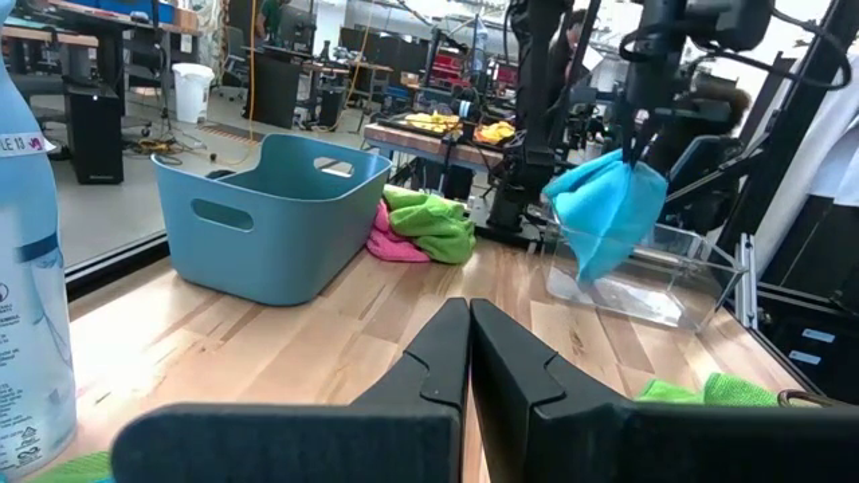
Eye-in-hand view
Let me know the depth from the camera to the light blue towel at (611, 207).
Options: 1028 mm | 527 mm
527 mm
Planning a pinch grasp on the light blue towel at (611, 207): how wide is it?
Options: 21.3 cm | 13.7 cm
13.7 cm
